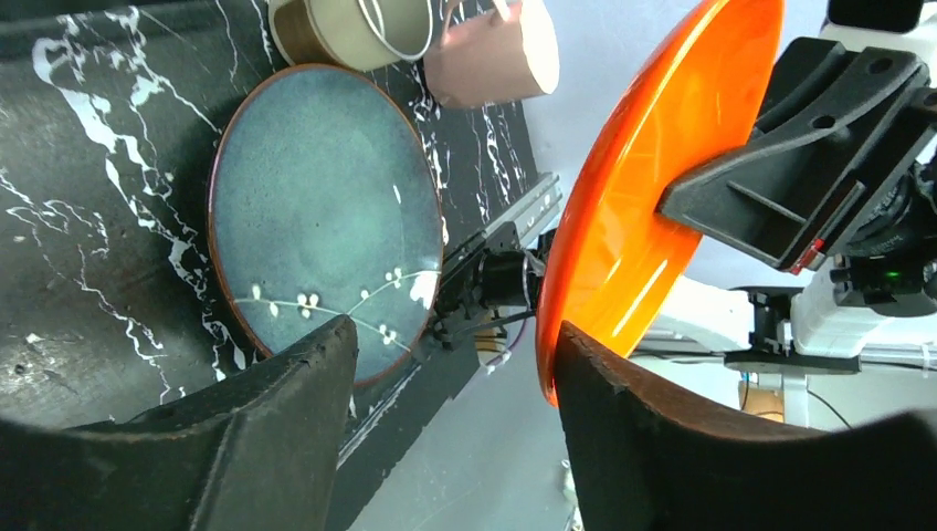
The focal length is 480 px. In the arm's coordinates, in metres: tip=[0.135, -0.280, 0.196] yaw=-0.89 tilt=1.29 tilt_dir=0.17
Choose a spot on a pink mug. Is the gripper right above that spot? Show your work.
Pink mug: at (493, 60)
Going straight down, the gripper lands at: (147, 324)
Error right in the picture ~ 0.219 m
Error up in the picture ~ 0.227 m
Picture right, in the arm's axes = (cos(yaw), sin(yaw)) = (cos(-0.89), sin(-0.89)) = (0.629, -0.777)
Picture up, in the arm's axes = (-sin(yaw), cos(yaw)) = (0.777, 0.629)
Move = error right * picture right + error up * picture up = 0.219 * (0.629, -0.777) + 0.227 * (0.777, 0.629) = (0.314, -0.027) m
New position = tip + move = (0.135, -0.280) + (0.314, -0.027) = (0.449, -0.307) m
Length of the move = sqrt(0.314**2 + (-0.027)**2) = 0.315 m
Lined up (within 0.02 m)? 0.315 >= 0.02, so no
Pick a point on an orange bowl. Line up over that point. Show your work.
Orange bowl: at (684, 115)
Going straight down, the gripper lands at: (147, 324)
Error right in the picture ~ 0.058 m
Error up in the picture ~ 0.078 m
Picture right, in the arm's axes = (cos(yaw), sin(yaw)) = (cos(-0.89), sin(-0.89)) = (0.629, -0.777)
Picture up, in the arm's axes = (-sin(yaw), cos(yaw)) = (0.777, 0.629)
Move = error right * picture right + error up * picture up = 0.058 * (0.629, -0.777) + 0.078 * (0.777, 0.629) = (0.097, 0.004) m
New position = tip + move = (0.135, -0.280) + (0.097, 0.004) = (0.232, -0.276) m
Length of the move = sqrt(0.097**2 + 0.004**2) = 0.097 m
Lined up before moving (within 0.02 m)? 0.097 >= 0.02, so no
